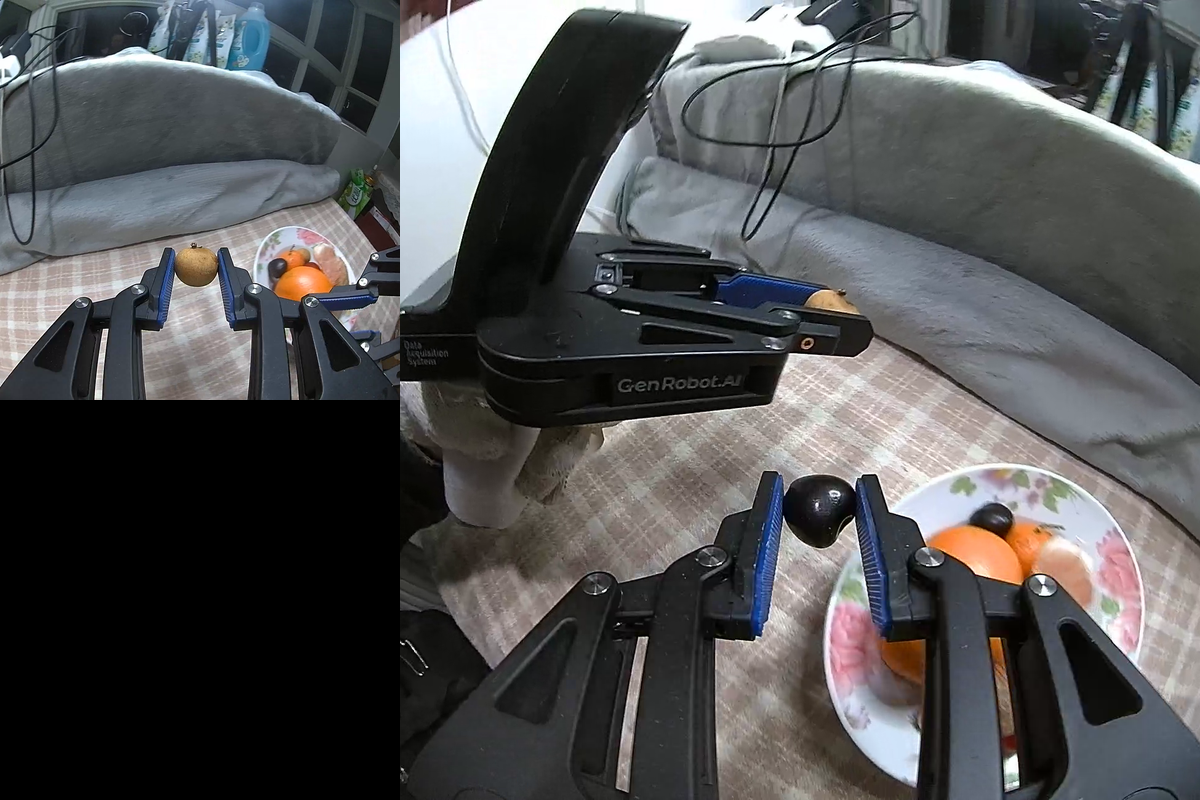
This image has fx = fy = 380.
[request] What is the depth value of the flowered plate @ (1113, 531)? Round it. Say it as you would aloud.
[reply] Fifteen centimetres
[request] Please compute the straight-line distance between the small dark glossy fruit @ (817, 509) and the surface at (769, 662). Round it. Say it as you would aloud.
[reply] Eleven centimetres
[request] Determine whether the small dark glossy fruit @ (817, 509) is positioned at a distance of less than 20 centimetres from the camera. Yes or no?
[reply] Yes
